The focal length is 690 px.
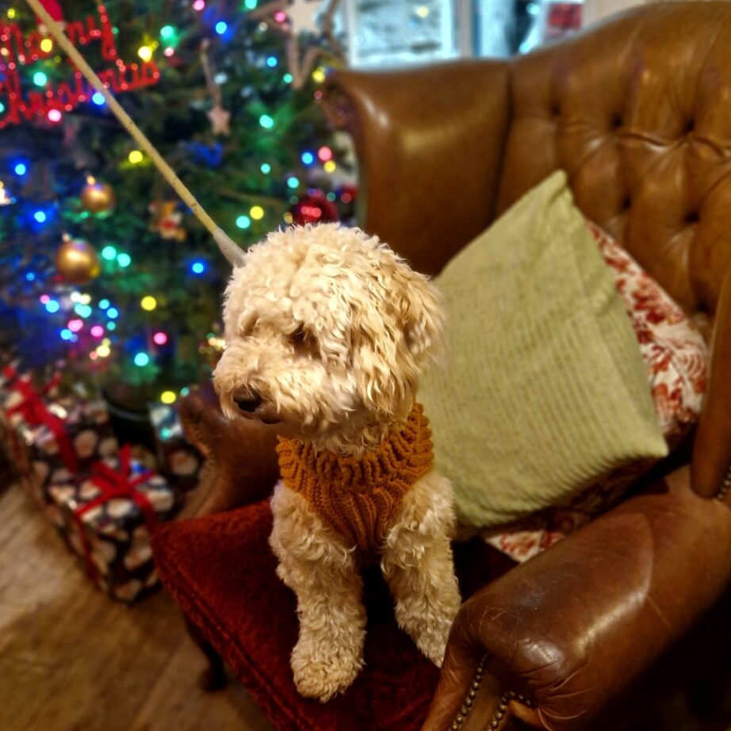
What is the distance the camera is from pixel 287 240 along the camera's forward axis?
2.79 feet

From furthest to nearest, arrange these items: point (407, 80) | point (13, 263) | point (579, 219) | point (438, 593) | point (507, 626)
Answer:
point (13, 263) > point (407, 80) > point (579, 219) > point (438, 593) > point (507, 626)

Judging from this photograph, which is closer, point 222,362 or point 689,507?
point 222,362

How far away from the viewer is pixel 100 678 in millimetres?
1594

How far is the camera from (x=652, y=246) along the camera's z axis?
131 cm

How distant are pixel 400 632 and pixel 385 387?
0.47 m

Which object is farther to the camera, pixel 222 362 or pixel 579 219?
pixel 579 219

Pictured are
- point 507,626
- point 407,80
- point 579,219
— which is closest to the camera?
point 507,626

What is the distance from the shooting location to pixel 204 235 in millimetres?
2027

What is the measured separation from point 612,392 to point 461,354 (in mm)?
274

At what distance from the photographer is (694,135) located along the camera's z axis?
1.25m

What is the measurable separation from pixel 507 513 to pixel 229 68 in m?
1.49

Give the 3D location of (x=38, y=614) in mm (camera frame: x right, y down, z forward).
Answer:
(-856, 651, 1773)

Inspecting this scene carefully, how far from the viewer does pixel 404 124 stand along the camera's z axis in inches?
57.3

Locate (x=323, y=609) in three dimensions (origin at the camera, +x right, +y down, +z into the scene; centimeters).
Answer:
(-6, 36, 100)

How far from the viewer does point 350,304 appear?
0.78 m

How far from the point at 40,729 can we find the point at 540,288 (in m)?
1.41

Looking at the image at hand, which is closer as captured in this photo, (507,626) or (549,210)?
(507,626)

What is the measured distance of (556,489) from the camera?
3.55ft

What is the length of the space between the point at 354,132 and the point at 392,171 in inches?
4.9

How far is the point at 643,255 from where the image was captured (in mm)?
1322

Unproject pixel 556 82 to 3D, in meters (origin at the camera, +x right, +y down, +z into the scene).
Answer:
(0.40, -0.59, 1.45)

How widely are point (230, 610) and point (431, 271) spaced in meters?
0.85
